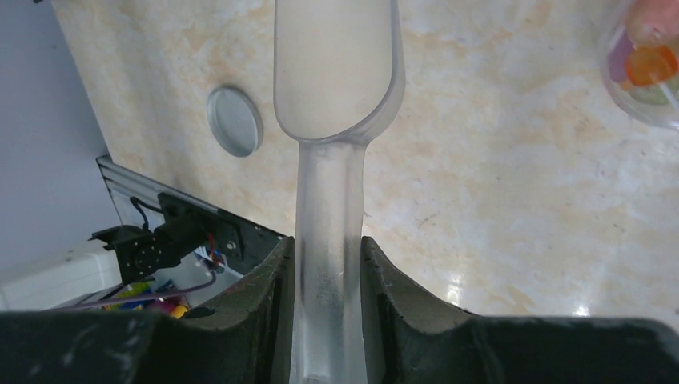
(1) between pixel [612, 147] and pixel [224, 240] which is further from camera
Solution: pixel [224, 240]
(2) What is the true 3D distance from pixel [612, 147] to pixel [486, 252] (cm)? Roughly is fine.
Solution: about 13 centimeters
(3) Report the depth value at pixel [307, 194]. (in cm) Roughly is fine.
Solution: about 13 centimeters
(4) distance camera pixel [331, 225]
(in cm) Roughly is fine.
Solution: about 13 centimeters
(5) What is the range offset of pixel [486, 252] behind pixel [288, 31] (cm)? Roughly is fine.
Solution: about 18 centimeters
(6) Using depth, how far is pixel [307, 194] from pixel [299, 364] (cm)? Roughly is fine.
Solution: about 6 centimeters
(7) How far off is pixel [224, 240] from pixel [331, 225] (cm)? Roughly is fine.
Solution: about 46 centimeters
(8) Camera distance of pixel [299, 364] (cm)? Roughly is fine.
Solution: about 13 centimeters
